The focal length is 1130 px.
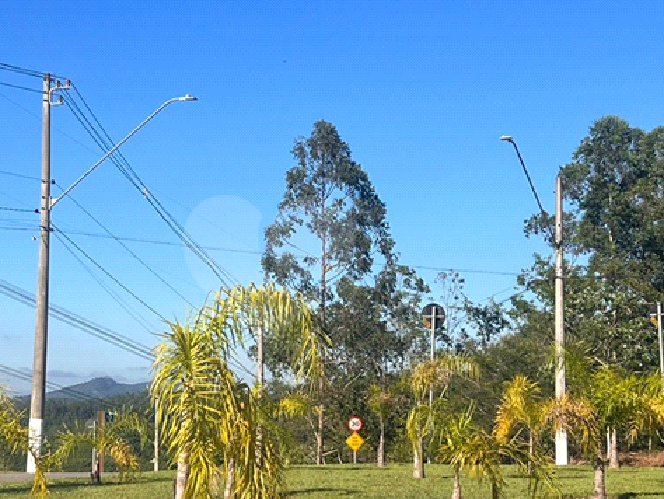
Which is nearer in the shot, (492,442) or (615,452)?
(492,442)

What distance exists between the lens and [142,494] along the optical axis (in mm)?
17909

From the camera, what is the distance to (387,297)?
5276 cm

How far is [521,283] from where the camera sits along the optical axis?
2574 inches

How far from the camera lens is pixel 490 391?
19728mm

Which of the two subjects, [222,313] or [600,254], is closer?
[222,313]

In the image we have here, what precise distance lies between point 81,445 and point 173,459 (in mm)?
3319

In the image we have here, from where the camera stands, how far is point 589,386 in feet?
65.0

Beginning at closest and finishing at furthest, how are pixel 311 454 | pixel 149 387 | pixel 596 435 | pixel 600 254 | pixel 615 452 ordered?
pixel 149 387 → pixel 596 435 → pixel 615 452 → pixel 311 454 → pixel 600 254

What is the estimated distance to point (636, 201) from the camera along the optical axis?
62.9 meters

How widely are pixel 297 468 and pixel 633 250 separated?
41.9m

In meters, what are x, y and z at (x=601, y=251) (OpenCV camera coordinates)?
(15.28, 0.14, 65.09)

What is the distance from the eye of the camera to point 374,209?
53.0 metres

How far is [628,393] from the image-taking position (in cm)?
1977

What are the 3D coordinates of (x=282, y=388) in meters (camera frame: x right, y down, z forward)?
(-1.03, 2.87, 23.13)

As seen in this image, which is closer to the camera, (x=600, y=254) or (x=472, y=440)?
(x=472, y=440)

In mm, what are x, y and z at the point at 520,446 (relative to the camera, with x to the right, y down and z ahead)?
(2231, 2342, 13511)

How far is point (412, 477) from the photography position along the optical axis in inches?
902

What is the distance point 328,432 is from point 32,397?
26.3 metres

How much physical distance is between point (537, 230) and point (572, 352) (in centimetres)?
5096

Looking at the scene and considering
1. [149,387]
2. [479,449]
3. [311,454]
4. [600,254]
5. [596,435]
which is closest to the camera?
[149,387]

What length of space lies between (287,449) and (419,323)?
43636 millimetres

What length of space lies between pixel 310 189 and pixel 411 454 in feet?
48.1
